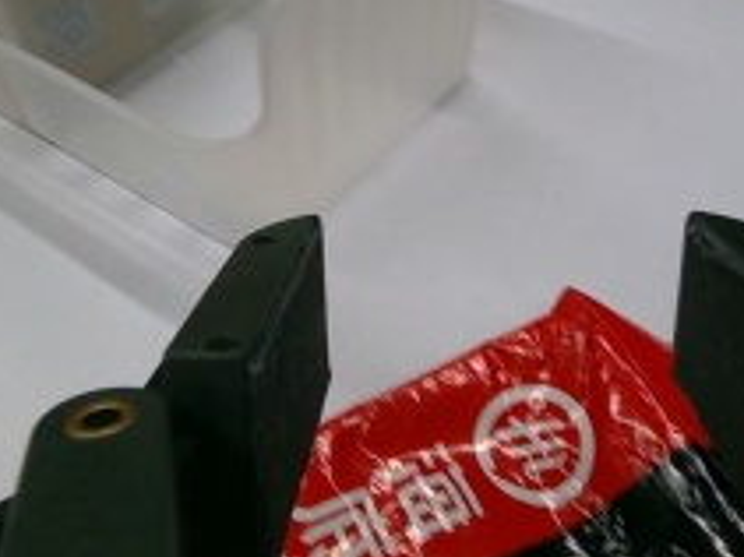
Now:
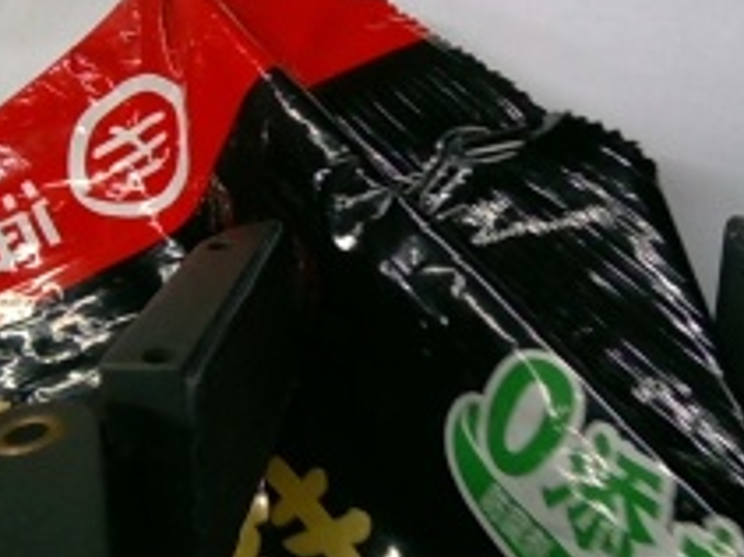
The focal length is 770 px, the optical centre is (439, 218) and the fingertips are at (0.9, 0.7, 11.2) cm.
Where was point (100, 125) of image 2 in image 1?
[504, 412]
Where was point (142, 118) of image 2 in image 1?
[541, 419]
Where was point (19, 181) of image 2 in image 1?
[433, 439]
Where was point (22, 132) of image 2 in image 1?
[441, 401]
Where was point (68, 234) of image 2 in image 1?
[486, 508]
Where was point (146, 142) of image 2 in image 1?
[543, 441]
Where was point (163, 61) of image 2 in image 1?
[570, 382]
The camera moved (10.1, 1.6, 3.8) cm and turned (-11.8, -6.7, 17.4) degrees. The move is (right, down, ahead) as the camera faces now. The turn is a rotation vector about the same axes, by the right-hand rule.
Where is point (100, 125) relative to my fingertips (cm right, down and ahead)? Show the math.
Same point in image 1: (504, 412)
Lens distortion: small
Corrected for the turn = (504, 412) rotated by (11.8, 6.7, -17.4) degrees = (623, 212)
Shift in x = 623 - 100 = 523 px
Pixels from centre = 623 - 439 = 184 px
Depth = (focal length * move right - pixels from centre * move ahead) / shift = (770 * 10.1 - 184 * 3.8) / 523 = (7777 - 699.2) / 523 = 7077.8 / 523 = 13.5 cm
Right of the camera = (x - centre x) * depth / focal length = (100 - 439) * 13.5 / 770 = -5.9 cm
Down from the camera = (y - centre y) * depth / focal length = (125 - 218) * 13.5 / 770 = -1.6 cm
From the fingertips = (right, down, depth) - fingertips = (-5.9, -1.6, 13.5) - (0.9, 0.7, 11.2) = (-6.8, -2.3, 2.3) cm
Between the fingers? no
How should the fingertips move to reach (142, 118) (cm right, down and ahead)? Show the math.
Same point in image 1: (541, 419)
Lens distortion: small
Corrected for the turn = (541, 419) rotated by (11.8, 6.7, -17.4) degrees = (661, 208)
Shift in x = 661 - 142 = 519 px
Pixels from centre = 661 - 439 = 222 px
Depth = (focal length * move right - pixels from centre * move ahead) / shift = (770 * 10.1 - 222 * 3.8) / 519 = (7777 - 843.6) / 519 = 6933.4 / 519 = 13.4 cm
Right of the camera = (x - centre x) * depth / focal length = (142 - 439) * 13.4 / 770 = -5.2 cm
Down from the camera = (y - centre y) * depth / focal length = (118 - 218) * 13.4 / 770 = -1.7 cm
From the fingertips = (right, down, depth) - fingertips = (-5.2, -1.7, 13.4) - (0.9, 0.7, 11.2) = (-6.1, -2.4, 2.2) cm
Between the fingers? no
